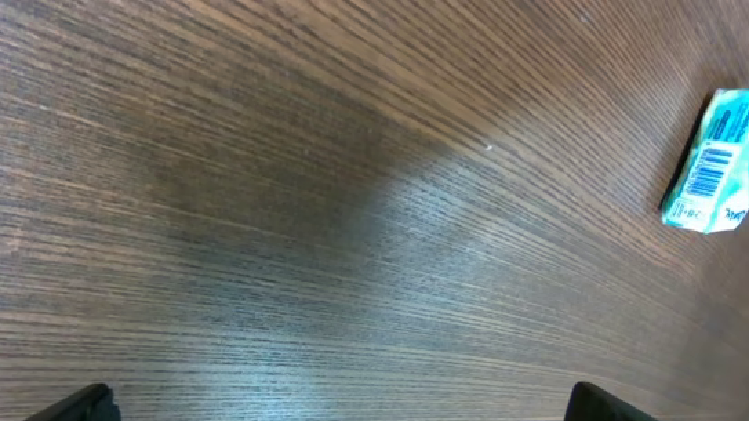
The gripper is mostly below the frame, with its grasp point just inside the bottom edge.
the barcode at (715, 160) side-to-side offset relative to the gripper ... right 199 millimetres
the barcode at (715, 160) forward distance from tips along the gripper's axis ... 163 millimetres
